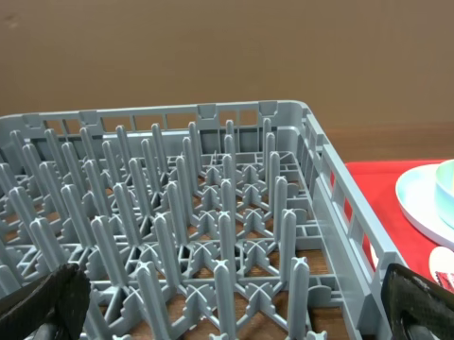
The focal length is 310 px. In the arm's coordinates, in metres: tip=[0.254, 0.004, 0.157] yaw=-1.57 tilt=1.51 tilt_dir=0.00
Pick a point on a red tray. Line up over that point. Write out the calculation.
Red tray: pixel (375, 175)
Where the gripper would land: below the picture
Error right in the picture ≈ 0.198 m
Error up in the picture ≈ 0.324 m
Picture right, in the arm's axes = (cos(yaw), sin(yaw)) = (cos(-1.57), sin(-1.57)) = (0.001, -1.000)
Picture up, in the arm's axes = (-sin(yaw), cos(yaw)) = (1.000, 0.001)
Move = error right * picture right + error up * picture up = 0.198 * (0.001, -1.000) + 0.324 * (1.000, 0.001) = (0.324, -0.198) m
Goal = tip + move = (0.254, 0.004) + (0.324, -0.198) = (0.578, -0.194) m
Length of the move = sqrt(0.324^2 + (-0.198)^2) = 0.380 m
Lined up before the move (within 0.02 m)? 0.380 >= 0.02, so no
